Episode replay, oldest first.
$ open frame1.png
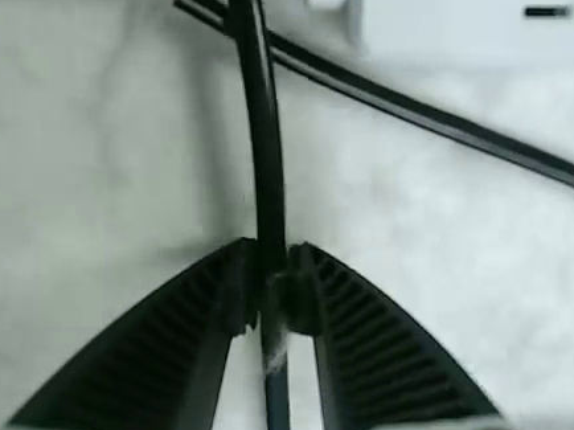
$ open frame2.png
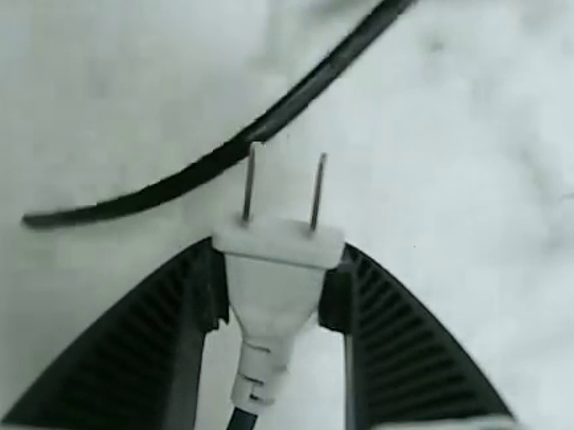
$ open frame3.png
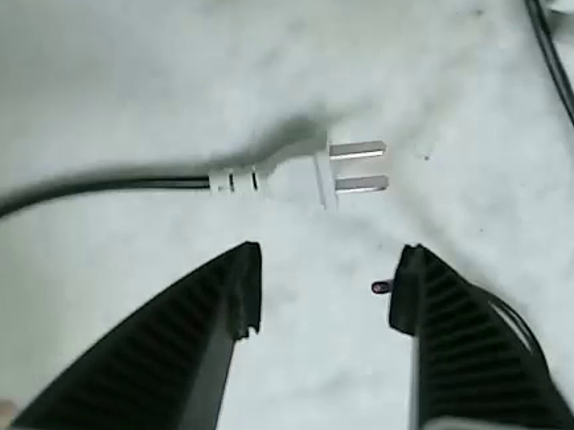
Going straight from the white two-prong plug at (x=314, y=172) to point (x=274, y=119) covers 2.1 centimeters.
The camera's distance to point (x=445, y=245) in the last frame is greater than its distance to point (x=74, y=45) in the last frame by 3.9 centimeters.
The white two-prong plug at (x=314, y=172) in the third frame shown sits 18.3 centimeters from the camera.
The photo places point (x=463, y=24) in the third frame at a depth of 17.1 centimeters.
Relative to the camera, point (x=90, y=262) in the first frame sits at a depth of 12.4 centimeters.
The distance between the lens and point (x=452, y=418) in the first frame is 8.4 centimeters.
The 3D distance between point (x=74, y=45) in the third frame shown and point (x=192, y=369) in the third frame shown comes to 10.5 centimeters.
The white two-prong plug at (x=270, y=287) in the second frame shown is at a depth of 12.3 centimeters.
